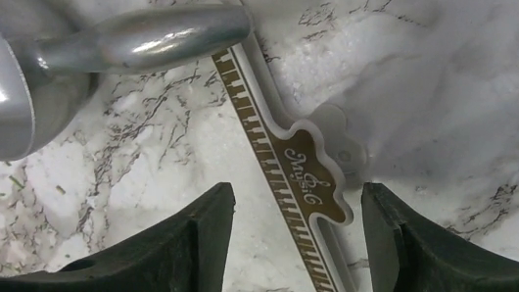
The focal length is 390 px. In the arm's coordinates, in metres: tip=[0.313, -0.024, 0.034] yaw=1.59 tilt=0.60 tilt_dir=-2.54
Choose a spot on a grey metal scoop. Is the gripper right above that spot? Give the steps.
Grey metal scoop: at (49, 60)
Spot straight below the gripper: (302, 184)
Offset right in the image: about -0.095 m
Offset up in the image: about 0.048 m
Image right, in the arm's axes = (cos(yaw), sin(yaw)) = (cos(1.59), sin(1.59)) = (-0.019, 1.000)
Image up, in the arm's axes = (-sin(yaw), cos(yaw)) = (-1.000, -0.019)
Move = offset right * image right + offset up * image up = -0.095 * (-0.019, 1.000) + 0.048 * (-1.000, -0.019) = (-0.046, -0.096) m
Target = tip + move = (0.313, -0.024) + (-0.046, -0.096) = (0.267, -0.120) m
Length of the move = sqrt((-0.046)^2 + (-0.096)^2) = 0.106 m
Lined up (within 0.02 m)? 0.106 >= 0.02, so no
